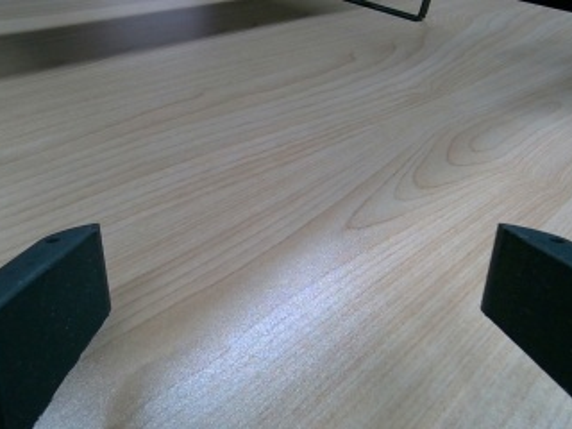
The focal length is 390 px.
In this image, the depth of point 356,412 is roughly 14 centimetres.
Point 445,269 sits 20 centimetres from the camera.
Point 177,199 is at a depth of 21 centimetres.
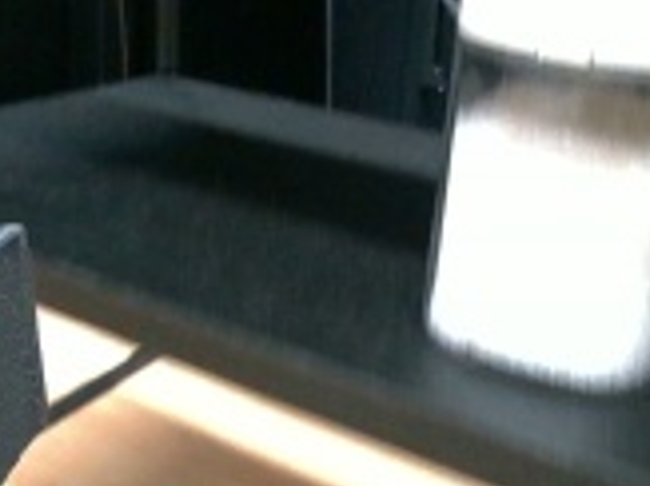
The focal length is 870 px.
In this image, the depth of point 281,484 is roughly 39 centimetres.
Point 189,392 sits 45 centimetres from the camera.
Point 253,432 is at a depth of 43 centimetres.
